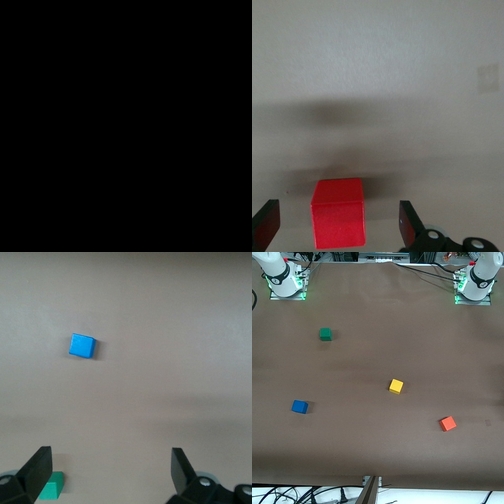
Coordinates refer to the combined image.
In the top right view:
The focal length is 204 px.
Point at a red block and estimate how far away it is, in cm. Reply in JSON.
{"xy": [339, 221], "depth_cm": 18.7}
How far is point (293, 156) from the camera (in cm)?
22.1
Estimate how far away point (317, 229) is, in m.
0.189
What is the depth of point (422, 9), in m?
0.190
